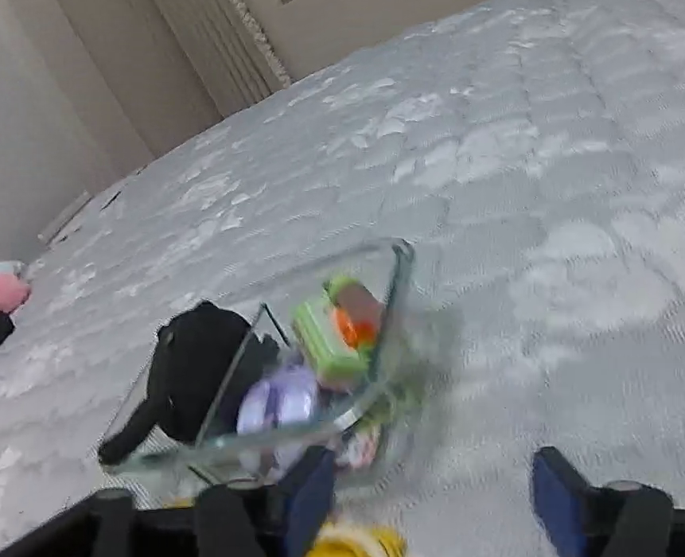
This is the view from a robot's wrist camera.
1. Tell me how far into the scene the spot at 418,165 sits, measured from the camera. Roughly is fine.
22in
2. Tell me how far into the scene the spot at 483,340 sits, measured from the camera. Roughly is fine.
12in
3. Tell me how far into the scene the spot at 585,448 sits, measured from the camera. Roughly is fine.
9in
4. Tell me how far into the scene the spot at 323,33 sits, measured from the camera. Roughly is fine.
87in
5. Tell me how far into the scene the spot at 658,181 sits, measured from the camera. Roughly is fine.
13in
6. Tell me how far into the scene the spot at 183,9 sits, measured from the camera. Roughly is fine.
88in
